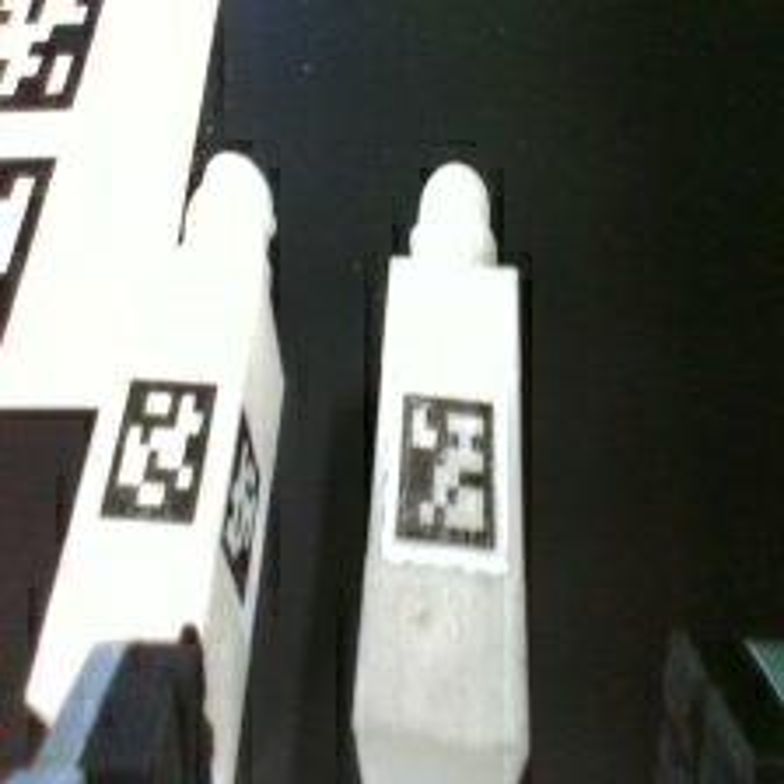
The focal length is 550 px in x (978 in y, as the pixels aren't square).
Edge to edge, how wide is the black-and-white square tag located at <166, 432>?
About 1.8 cm
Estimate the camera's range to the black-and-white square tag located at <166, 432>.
About 11.6 cm
